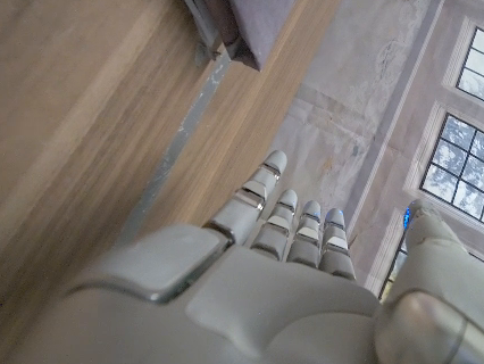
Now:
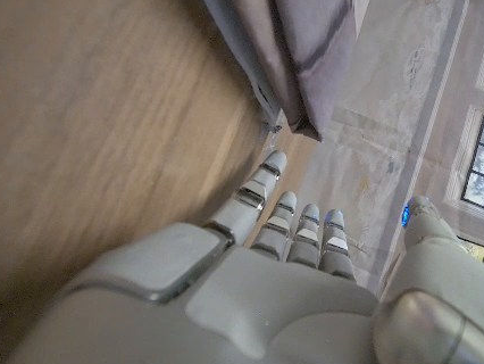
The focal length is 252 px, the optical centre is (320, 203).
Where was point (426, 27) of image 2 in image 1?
[400, 24]
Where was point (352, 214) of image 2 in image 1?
[314, 193]
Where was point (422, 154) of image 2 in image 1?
[386, 141]
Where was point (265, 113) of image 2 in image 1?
[198, 27]
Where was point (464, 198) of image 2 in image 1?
[422, 188]
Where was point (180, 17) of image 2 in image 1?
out of view
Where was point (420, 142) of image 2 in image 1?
[386, 130]
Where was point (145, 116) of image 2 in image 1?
out of view
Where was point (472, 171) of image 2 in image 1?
[431, 163]
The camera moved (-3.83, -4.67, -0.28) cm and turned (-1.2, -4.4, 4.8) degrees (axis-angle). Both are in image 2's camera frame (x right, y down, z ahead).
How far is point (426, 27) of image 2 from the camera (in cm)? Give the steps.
Match in image 1: (400, 24)
Lens distortion: small, but non-square pixels can throw off triangulation
Depth by eye ≈ 53.1 cm
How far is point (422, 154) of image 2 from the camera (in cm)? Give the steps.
Match in image 1: (386, 141)
Lens distortion: small, but non-square pixels can throw off triangulation
Depth by eye ≈ 48.2 cm
